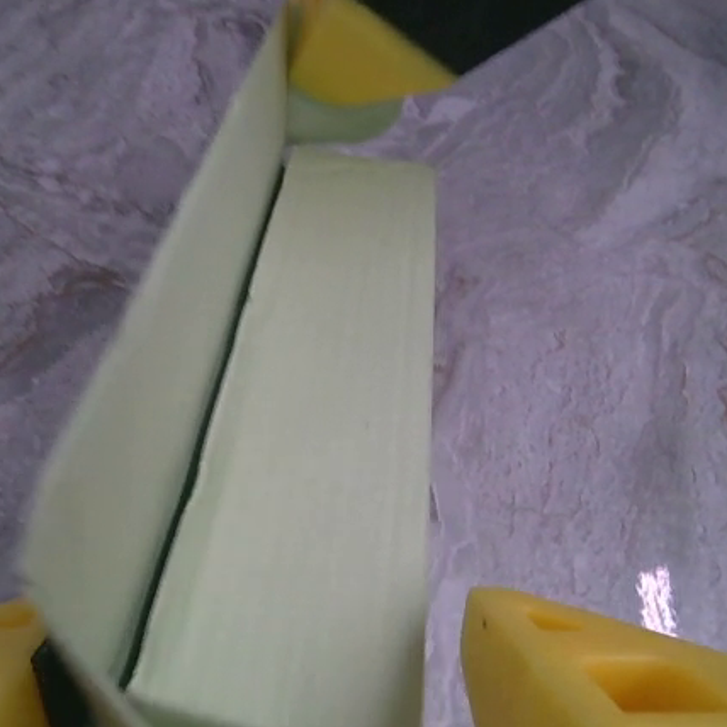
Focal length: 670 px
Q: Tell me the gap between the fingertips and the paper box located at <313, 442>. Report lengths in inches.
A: 1.1 inches
